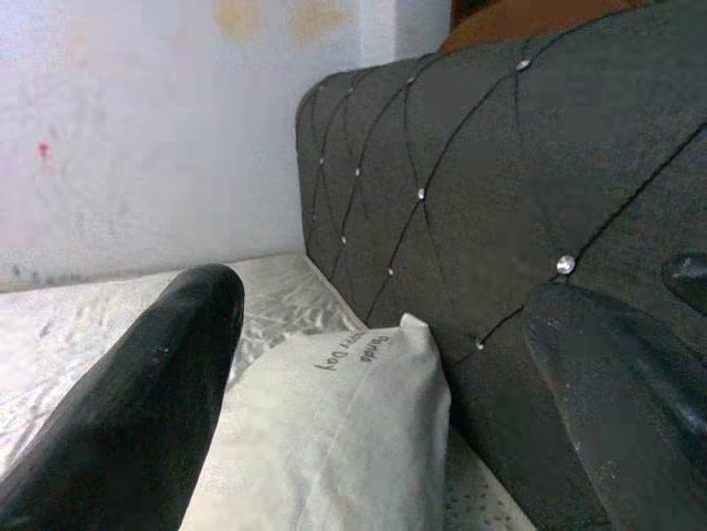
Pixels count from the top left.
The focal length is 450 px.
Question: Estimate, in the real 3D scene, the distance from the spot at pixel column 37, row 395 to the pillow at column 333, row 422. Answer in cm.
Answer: 64.0 centimetres

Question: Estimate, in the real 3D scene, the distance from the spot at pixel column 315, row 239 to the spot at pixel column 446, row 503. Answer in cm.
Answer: 86.4 centimetres

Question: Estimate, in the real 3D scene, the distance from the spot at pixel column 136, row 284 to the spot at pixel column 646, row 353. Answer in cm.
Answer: 137.1 centimetres

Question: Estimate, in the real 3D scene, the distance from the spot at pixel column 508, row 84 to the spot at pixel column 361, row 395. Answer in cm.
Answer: 39.9 centimetres

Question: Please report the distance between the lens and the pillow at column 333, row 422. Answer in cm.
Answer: 48.3 centimetres

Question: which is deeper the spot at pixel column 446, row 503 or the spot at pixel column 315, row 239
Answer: the spot at pixel column 315, row 239

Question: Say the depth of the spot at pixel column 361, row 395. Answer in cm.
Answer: 53.1 centimetres

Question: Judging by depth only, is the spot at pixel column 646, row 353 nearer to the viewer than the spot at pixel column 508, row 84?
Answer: yes

